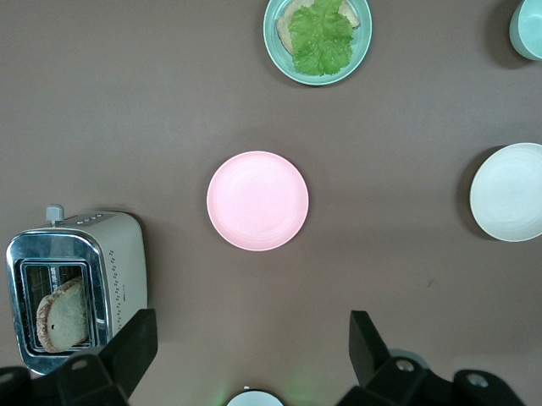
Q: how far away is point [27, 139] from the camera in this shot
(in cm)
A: Its depth is about 64 cm.
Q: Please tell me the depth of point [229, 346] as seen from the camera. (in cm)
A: I'd estimate 72 cm.
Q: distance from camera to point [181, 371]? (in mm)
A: Looks like 731 mm.
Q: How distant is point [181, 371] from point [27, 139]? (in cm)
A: Straight line: 58 cm.
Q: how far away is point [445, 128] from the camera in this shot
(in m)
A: 0.64 m or so.
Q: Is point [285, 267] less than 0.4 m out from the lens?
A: no
